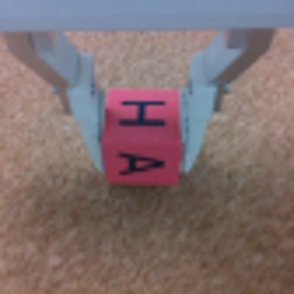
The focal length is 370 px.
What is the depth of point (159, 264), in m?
0.171
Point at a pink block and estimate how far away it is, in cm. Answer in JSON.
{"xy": [141, 141], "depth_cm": 16.5}
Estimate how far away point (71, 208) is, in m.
0.189
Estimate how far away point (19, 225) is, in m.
0.186
